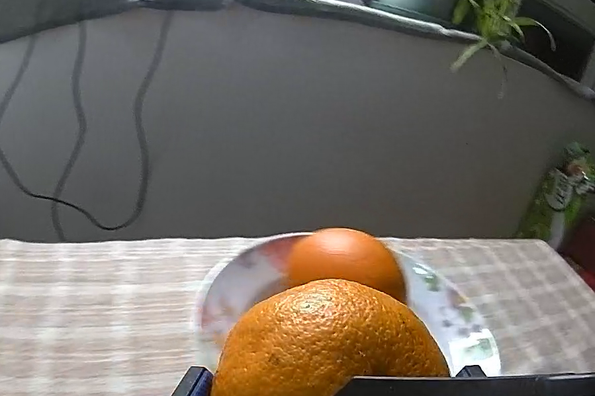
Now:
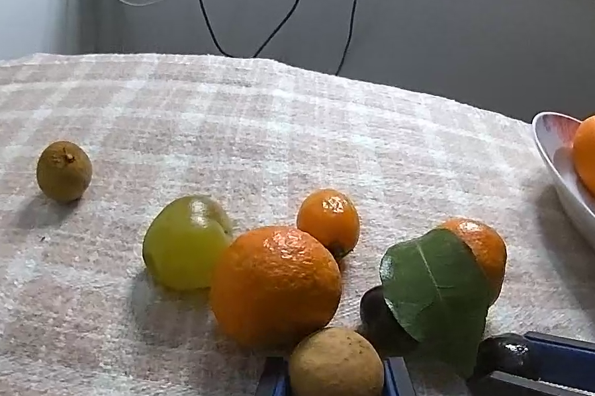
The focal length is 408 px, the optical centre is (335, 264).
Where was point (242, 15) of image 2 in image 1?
[40, 154]
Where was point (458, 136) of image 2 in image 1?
[157, 295]
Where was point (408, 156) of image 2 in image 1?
[84, 343]
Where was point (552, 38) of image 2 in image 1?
[363, 102]
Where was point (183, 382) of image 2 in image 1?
out of view
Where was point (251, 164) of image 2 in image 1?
out of view
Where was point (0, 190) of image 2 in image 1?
out of view
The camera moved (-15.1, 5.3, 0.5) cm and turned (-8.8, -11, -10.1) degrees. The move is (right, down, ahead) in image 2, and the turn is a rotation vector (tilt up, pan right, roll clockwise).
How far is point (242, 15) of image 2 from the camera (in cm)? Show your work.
Same point in image 1: (40, 154)
Lens distortion: too large to triangulate
Depth: about 45.3 cm
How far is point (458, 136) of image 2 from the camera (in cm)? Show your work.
Same point in image 1: (157, 295)
Lens distortion: too large to triangulate
Depth: about 26.1 cm
